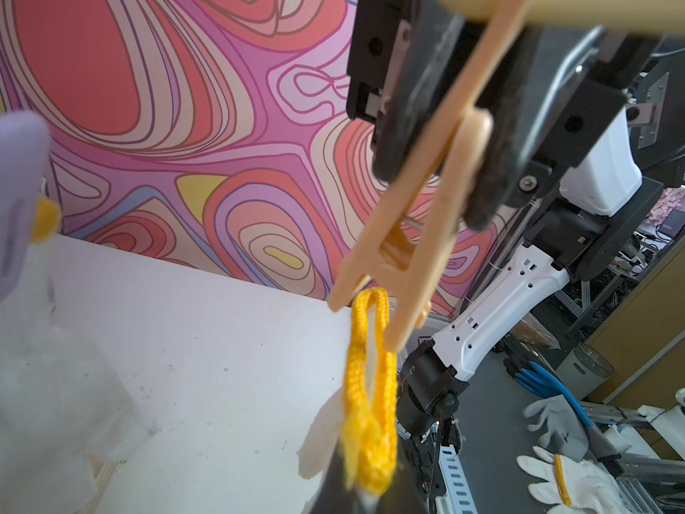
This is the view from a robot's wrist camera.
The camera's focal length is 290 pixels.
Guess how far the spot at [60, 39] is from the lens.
18.3 inches

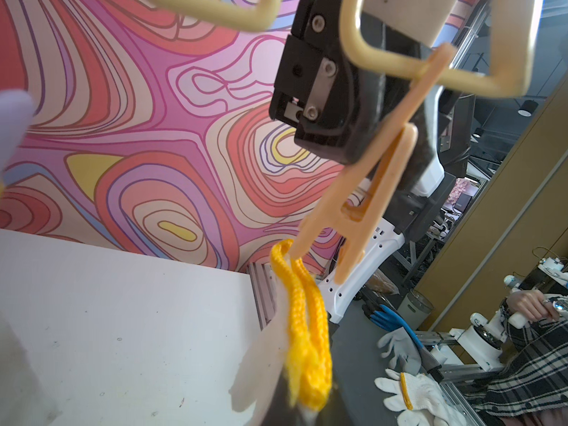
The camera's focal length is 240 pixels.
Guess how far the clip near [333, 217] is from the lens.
3.1 inches

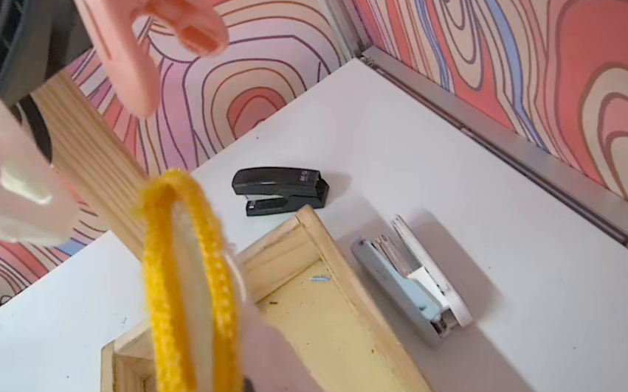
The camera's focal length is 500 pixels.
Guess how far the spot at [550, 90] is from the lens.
17.1 inches

